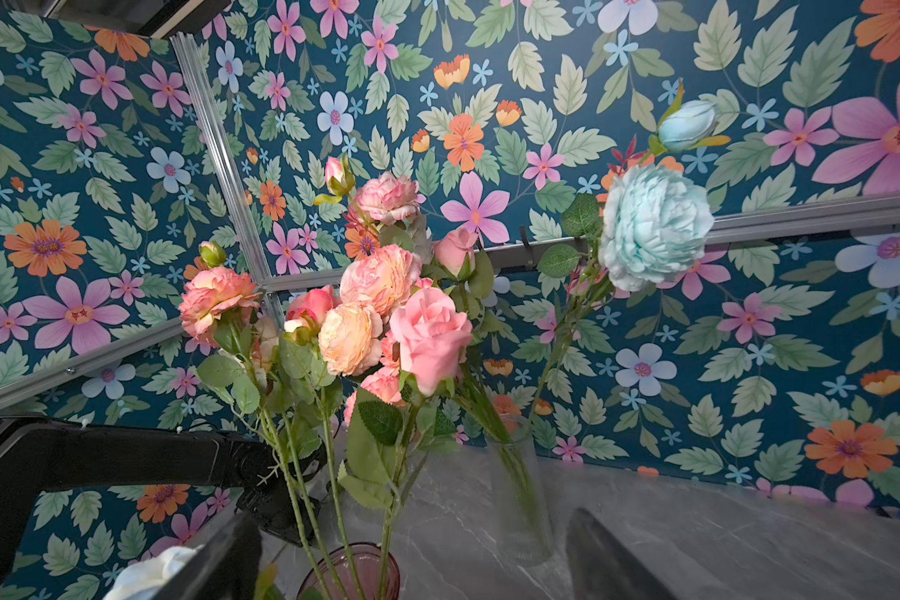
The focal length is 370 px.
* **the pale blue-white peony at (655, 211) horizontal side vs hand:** right
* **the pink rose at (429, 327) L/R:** right
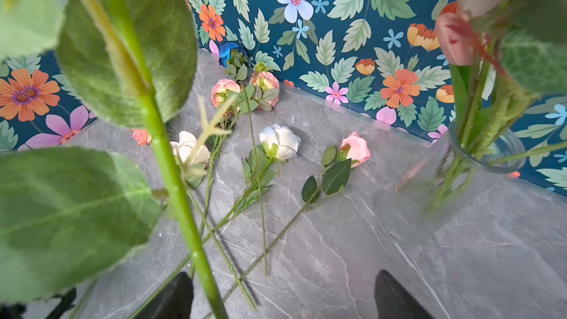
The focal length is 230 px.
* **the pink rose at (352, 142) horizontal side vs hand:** right
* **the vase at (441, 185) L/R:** right
